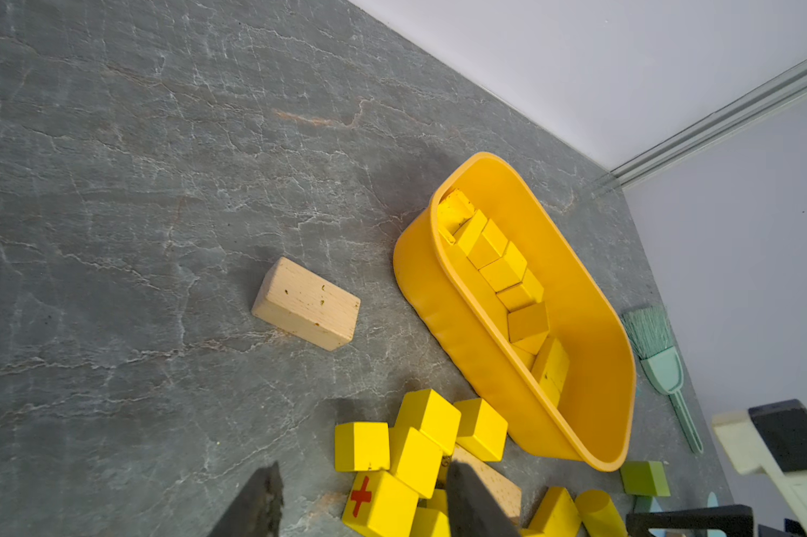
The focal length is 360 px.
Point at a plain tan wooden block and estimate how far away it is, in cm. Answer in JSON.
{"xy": [299, 302], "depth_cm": 21.6}
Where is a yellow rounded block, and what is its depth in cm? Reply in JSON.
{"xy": [482, 426], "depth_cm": 26.1}
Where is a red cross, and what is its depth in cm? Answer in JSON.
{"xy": [360, 495], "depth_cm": 21.5}
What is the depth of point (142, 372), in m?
0.188
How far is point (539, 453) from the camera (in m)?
0.294
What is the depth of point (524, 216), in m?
0.355
